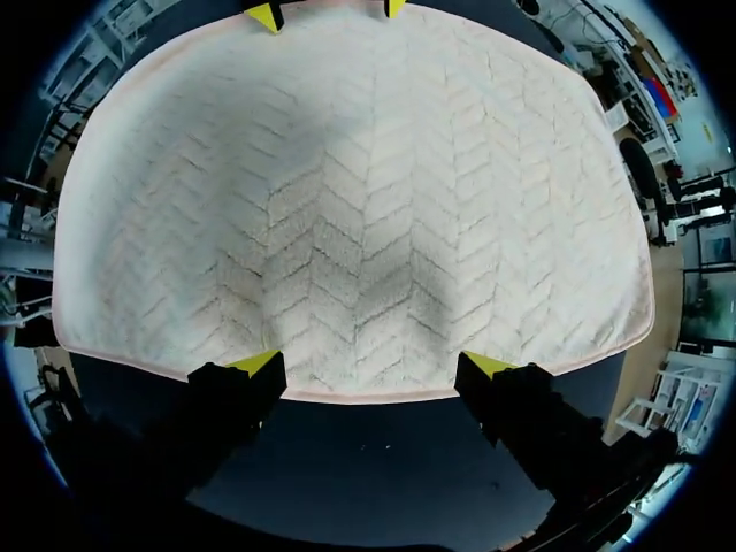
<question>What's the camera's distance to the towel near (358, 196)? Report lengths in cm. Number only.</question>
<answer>13.0</answer>
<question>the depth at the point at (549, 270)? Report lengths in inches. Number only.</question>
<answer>5.3</answer>
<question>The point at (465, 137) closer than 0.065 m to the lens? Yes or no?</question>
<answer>no</answer>
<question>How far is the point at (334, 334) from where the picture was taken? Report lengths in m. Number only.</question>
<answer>0.122</answer>
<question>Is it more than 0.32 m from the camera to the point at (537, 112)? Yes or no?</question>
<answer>no</answer>
